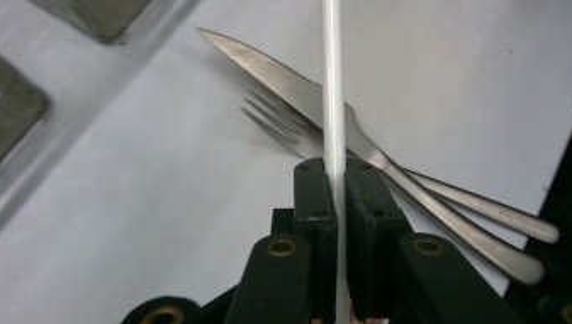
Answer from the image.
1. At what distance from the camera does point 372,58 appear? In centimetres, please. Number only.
22.9
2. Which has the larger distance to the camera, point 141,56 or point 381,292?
point 141,56
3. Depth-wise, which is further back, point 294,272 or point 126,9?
point 126,9
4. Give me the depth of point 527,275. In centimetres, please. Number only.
19.2
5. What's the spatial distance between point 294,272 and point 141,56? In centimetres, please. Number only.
19.7
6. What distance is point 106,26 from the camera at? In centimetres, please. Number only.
21.0
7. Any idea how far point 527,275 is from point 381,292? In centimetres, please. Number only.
16.3
